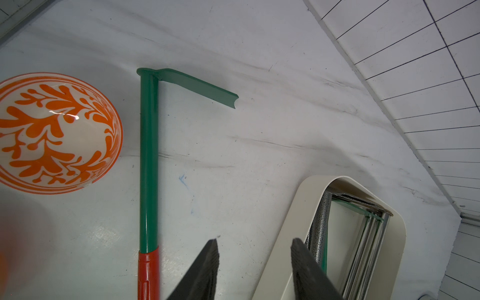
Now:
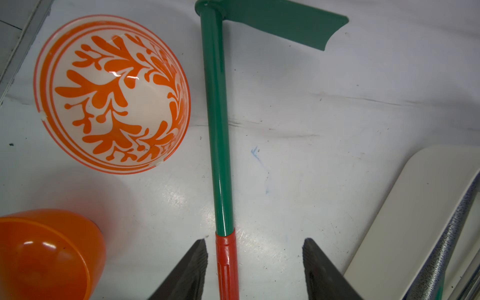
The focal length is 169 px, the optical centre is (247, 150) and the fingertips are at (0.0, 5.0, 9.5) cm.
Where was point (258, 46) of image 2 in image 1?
[188, 100]
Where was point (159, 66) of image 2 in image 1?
[100, 109]
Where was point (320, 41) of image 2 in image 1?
[230, 104]
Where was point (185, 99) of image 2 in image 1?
[119, 135]
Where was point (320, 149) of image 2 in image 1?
[236, 177]
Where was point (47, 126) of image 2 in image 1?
out of view
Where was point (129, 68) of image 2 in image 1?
[70, 107]
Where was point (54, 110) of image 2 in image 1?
out of view
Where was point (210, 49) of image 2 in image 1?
[146, 100]
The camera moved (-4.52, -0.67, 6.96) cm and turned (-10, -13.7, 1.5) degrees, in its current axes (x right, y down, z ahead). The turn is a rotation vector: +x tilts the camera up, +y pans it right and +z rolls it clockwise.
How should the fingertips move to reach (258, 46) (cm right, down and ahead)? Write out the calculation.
In image 1: (188, 100)
Lens distortion: small
Without the rotation = (188, 100) rotated by (10, 13.7, -1.5) degrees = (227, 71)
Parallax in x = 227 − 258 = -31 px
Pixels from centre = 227 − 247 = -20 px
Depth = (focal length × move right − pixels from centre × move ahead) / parallax = (169 × (-4.52) − (-20) × 6.96) / (-31) = (-763.88 − (-139.2)) / (-31) = -624.68 / (-31) = 20.2 cm
Right of the camera ≈ 1.3 cm
Down from the camera ≈ -11.8 cm
From the fingertips = (right, down, depth) − fingertips = (1.3, -11.8, 20.2) − (0.0, 5.0, 9.5) = (1.3, -16.8, 10.7) cm
Would closing now pinch that exact spot? no
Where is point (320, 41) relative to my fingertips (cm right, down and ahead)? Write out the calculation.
In image 1: (230, 104)
Lens distortion: small
Without the rotation = (230, 104) rotated by (10, 13.7, -1.5) degrees = (269, 70)
Parallax in x = 269 − 320 = -51 px
Pixels from centre = 269 − 247 = 22 px
Depth = (focal length × move right − pixels from centre × move ahead) / parallax = (169 × (-4.52) − 22 × 6.96) / (-51) = (-763.88 − 153.12) / (-51) = -917 / (-51) = 18.0 cm
Right of the camera ≈ 7.7 cm
Down from the camera ≈ -10.9 cm
From the fingertips = (right, down, depth) − fingertips = (7.7, -10.9, 18.0) − (0.0, 5.0, 9.5) = (7.7, -15.9, 8.5) cm
Would closing now pinch that exact spot? no
